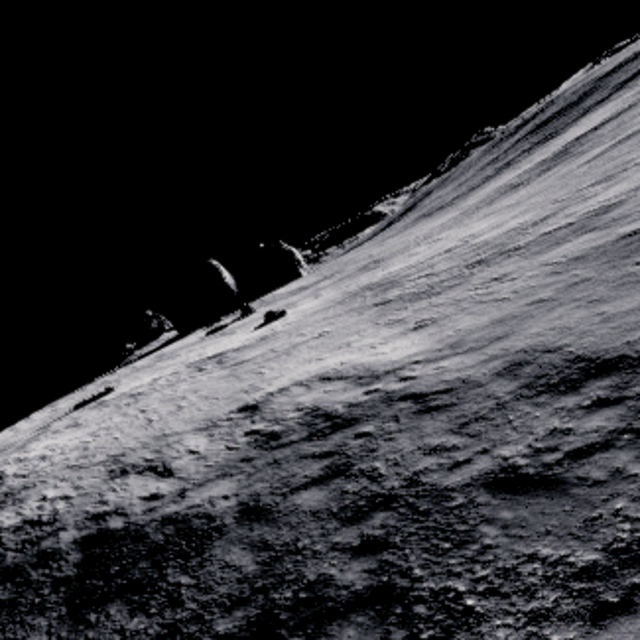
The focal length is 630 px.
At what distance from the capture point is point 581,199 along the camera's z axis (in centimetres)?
2399

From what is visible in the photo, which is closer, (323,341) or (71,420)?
(323,341)

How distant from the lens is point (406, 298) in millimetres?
23786

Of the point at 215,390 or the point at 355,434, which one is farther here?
the point at 215,390

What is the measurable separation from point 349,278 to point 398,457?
125 feet

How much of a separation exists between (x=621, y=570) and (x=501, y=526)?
6.18 feet

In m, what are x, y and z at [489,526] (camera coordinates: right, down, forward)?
(2.22, 2.73, 7.84)

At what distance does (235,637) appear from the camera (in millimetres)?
8673

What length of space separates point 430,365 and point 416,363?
0.70 meters

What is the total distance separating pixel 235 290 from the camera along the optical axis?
77.9 m

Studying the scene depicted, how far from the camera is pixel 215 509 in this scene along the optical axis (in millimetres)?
13162

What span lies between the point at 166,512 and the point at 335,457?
4495 mm

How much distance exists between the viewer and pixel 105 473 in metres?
19.0

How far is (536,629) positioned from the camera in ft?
19.3

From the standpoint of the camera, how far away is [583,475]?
25.4 ft

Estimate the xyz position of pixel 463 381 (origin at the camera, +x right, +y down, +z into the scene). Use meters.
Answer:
(2.99, 1.33, 12.89)

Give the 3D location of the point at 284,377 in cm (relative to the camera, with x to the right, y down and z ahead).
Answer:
(-112, 198, 2040)

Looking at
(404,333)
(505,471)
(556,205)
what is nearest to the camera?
(505,471)

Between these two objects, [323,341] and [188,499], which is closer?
[188,499]

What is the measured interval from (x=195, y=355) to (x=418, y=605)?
1391 inches

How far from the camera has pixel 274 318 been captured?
136 feet

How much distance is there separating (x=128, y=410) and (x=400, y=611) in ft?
69.3

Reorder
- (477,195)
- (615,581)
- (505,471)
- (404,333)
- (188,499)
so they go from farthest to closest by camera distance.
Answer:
(477,195) > (404,333) > (188,499) > (505,471) > (615,581)
